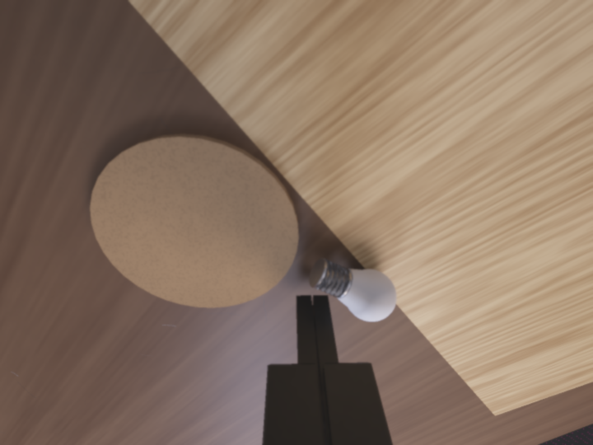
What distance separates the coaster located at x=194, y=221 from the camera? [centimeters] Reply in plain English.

Measured from the camera, the coaster located at x=194, y=221 is 11.8 cm away.

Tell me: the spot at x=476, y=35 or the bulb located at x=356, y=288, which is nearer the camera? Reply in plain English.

When the spot at x=476, y=35 and the bulb located at x=356, y=288 are compared by distance to the camera, the closer is the spot at x=476, y=35.

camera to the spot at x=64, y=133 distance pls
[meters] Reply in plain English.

The spot at x=64, y=133 sits 0.102 m from the camera.

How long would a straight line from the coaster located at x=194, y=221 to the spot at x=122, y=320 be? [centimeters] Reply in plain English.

distance from the coaster located at x=194, y=221 to the spot at x=122, y=320 is roughly 8.1 cm

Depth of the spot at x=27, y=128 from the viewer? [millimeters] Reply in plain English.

In this image, the depth of the spot at x=27, y=128 is roughly 101 mm.

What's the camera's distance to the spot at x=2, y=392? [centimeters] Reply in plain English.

Seen from the camera, the spot at x=2, y=392 lies at a depth of 18.2 cm.

